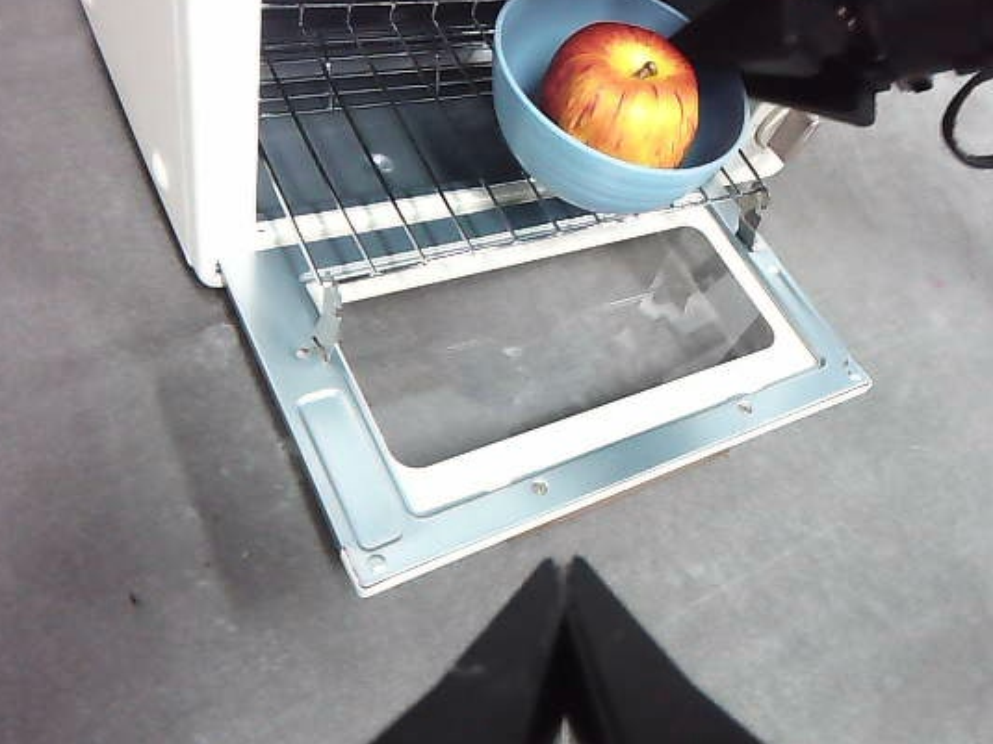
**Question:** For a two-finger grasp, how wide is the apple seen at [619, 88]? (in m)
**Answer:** 0.069

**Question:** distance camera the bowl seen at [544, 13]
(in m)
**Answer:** 0.395

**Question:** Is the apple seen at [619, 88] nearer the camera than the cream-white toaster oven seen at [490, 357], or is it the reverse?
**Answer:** apple

